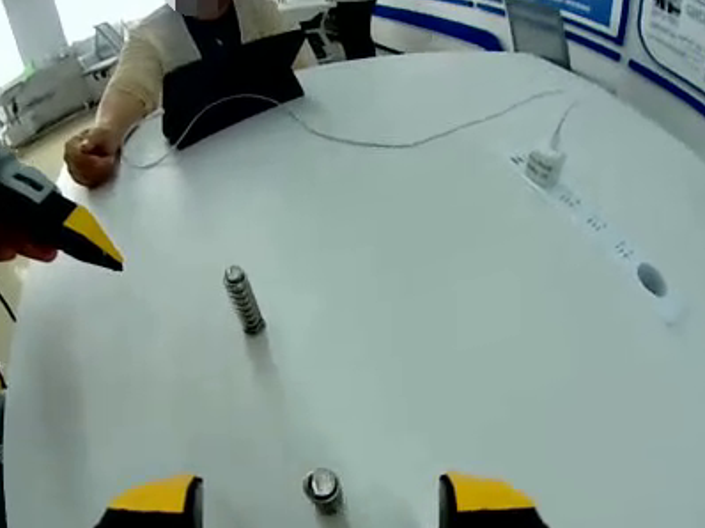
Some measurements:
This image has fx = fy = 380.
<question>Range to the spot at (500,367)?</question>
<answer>~22.8 centimetres</answer>
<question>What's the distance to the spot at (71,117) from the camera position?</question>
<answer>~305.9 centimetres</answer>
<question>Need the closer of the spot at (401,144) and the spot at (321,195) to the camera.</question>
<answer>The spot at (321,195)</answer>
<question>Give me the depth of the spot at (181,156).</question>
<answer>~44.8 centimetres</answer>
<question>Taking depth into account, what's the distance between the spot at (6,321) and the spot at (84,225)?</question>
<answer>~184.9 centimetres</answer>
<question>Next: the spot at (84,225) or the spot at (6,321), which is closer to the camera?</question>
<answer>The spot at (84,225)</answer>
